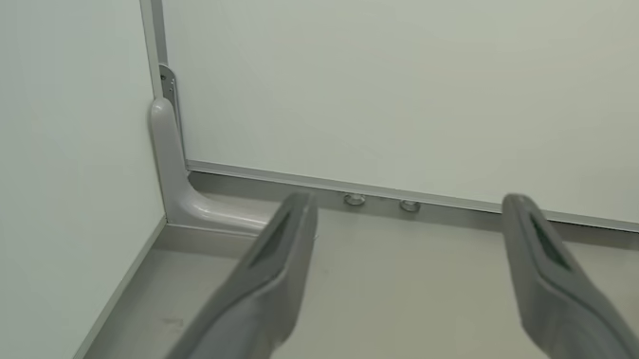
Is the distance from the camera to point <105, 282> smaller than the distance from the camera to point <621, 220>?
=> Yes
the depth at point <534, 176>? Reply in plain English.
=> Along the camera's viewing axis, point <534, 176> is 713 mm out.
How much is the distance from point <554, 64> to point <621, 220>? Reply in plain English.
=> The 3D distance between point <554, 64> and point <621, 220> comes to 339 mm.
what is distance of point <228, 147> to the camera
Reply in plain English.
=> Point <228, 147> has a depth from the camera of 761 mm.
